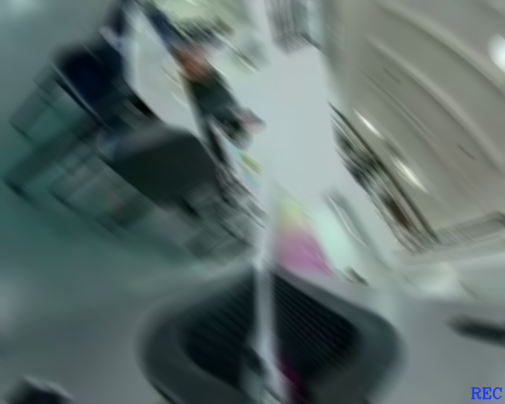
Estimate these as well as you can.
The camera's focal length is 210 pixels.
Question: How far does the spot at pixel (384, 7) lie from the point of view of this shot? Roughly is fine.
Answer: 3.7 m

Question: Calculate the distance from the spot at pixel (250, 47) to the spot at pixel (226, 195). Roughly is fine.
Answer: 4.8 m

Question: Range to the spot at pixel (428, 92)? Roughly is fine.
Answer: 4.1 m

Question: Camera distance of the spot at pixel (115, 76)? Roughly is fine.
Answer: 1.0 m

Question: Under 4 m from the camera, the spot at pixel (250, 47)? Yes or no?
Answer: no

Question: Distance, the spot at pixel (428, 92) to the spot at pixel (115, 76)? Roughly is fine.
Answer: 6.7 m

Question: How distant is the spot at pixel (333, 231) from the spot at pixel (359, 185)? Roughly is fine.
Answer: 1.3 m

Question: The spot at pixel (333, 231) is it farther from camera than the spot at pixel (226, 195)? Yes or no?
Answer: yes

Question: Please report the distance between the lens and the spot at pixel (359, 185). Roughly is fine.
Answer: 4.8 m

